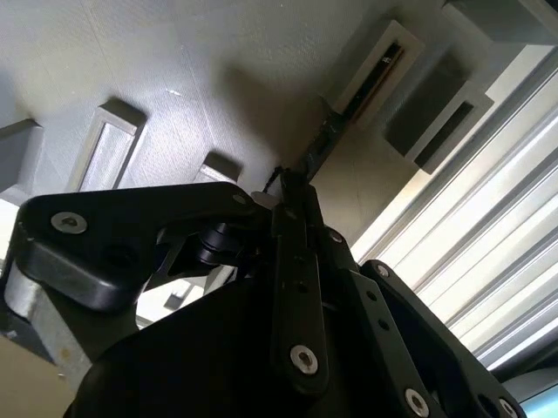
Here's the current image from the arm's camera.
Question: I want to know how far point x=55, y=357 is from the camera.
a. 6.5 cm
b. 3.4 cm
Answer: a

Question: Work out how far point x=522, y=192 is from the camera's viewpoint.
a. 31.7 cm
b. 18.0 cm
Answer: b

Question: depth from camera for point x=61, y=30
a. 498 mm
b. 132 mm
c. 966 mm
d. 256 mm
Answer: b

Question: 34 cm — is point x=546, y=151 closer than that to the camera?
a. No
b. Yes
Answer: b

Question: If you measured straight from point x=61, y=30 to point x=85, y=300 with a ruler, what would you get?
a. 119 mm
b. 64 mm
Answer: a

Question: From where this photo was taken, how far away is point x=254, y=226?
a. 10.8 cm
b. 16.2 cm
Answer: a

